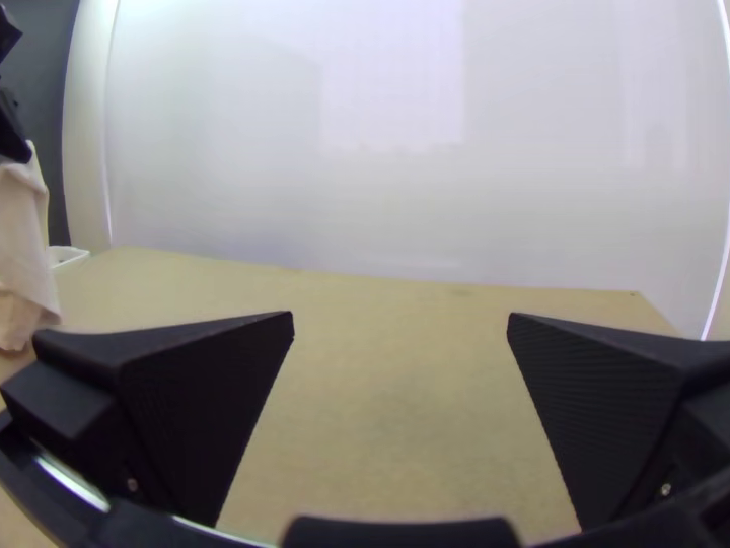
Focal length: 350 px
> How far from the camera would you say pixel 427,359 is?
~0.355 metres
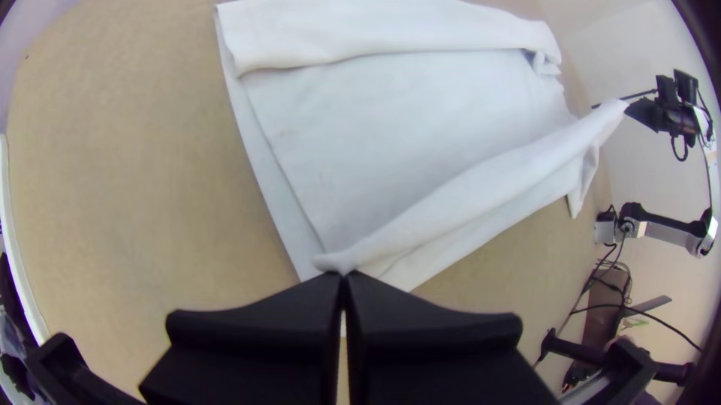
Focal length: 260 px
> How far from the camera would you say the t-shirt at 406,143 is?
~0.216 metres
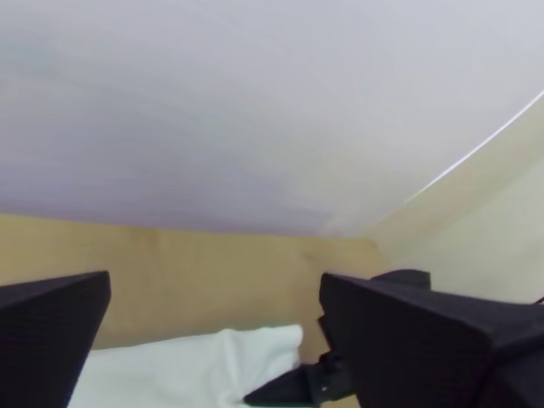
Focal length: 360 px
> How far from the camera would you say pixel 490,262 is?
~1.722 metres
